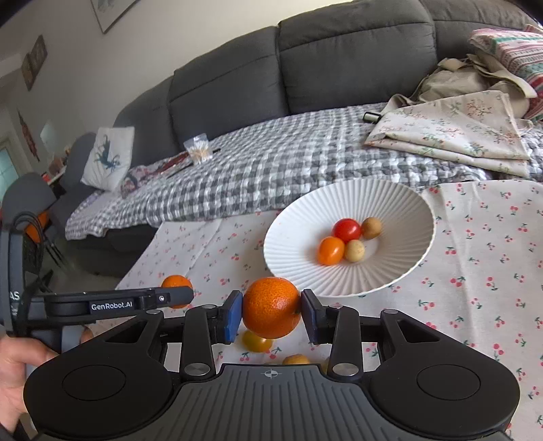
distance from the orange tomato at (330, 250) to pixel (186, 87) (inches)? 44.1 inches
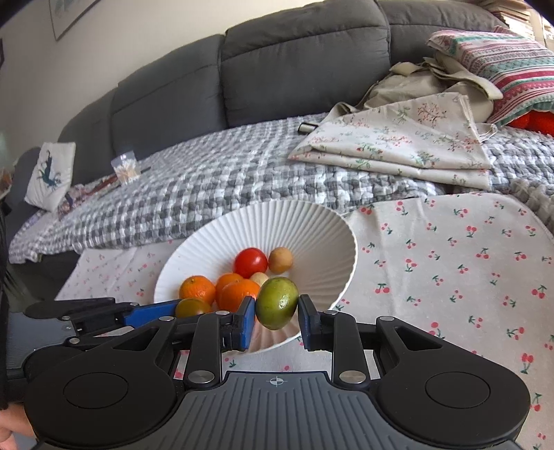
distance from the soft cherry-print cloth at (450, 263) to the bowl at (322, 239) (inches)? 5.5 inches
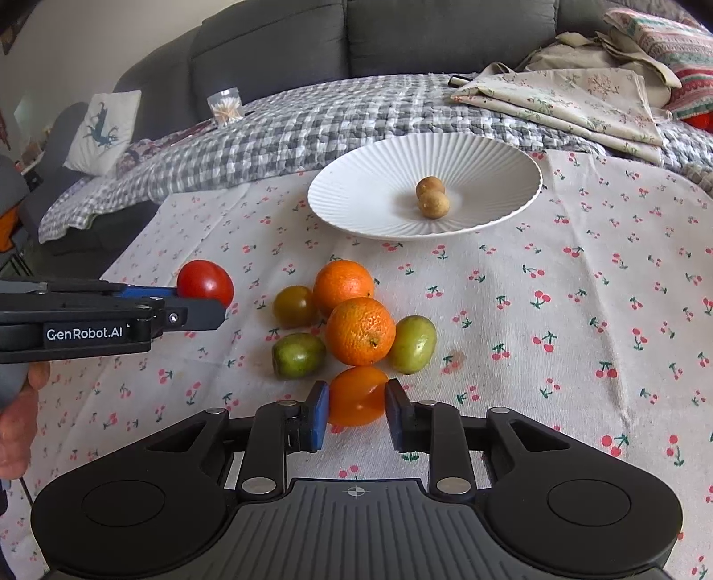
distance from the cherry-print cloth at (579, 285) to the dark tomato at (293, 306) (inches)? 8.1 inches
